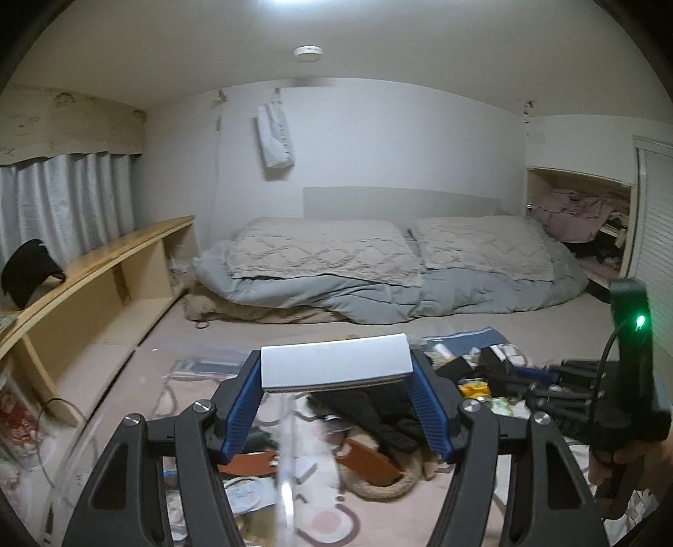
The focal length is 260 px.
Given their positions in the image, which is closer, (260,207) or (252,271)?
(252,271)

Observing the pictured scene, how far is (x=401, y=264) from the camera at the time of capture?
88.1 cm

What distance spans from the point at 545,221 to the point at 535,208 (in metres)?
0.126

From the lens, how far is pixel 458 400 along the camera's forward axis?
2.84 inches

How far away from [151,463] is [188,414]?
0.022 meters

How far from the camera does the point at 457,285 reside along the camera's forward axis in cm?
86.6

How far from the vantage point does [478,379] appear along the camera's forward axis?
1.477 feet

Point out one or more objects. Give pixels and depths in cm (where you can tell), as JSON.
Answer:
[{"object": "bed", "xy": [378, 269], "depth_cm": 86.7}, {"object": "black cap", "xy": [30, 274]}, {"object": "silver box", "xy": [336, 364], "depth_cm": 10.3}, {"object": "low wooden shelf", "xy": [105, 269]}]

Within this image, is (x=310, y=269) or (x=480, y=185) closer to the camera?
(x=310, y=269)

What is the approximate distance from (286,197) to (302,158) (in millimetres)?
200

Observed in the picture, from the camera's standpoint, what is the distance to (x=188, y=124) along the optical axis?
93.2 cm

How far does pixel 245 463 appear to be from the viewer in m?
0.322

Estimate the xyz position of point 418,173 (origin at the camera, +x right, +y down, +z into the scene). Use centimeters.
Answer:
(43.3, -58.7, 117.5)

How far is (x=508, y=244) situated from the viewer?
0.942m

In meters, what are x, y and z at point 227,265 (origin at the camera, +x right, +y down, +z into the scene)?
(-0.364, -0.079, 0.834)

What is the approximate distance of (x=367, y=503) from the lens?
0.307 m

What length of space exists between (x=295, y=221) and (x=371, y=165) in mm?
471

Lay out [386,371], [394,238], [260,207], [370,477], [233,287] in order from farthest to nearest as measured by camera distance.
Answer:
1. [260,207]
2. [394,238]
3. [233,287]
4. [370,477]
5. [386,371]
